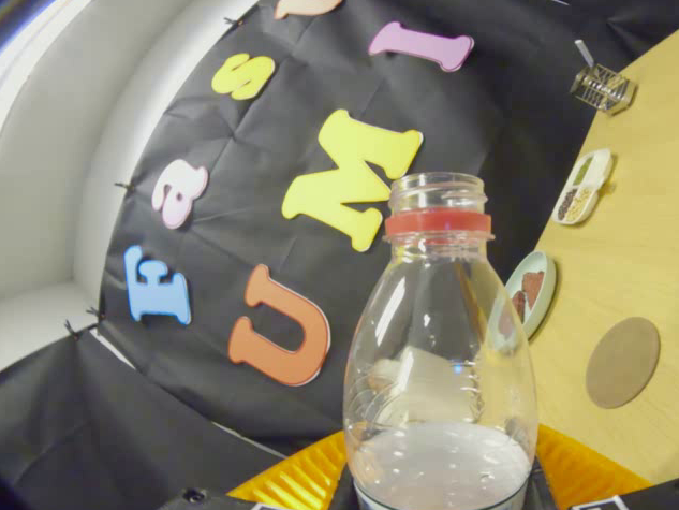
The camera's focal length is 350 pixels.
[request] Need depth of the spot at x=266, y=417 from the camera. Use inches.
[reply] 34.9
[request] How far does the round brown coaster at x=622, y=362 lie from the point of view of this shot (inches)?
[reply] 8.4
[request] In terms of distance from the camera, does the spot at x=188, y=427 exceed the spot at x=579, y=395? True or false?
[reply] true
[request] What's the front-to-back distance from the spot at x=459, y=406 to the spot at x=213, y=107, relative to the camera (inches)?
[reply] 36.4
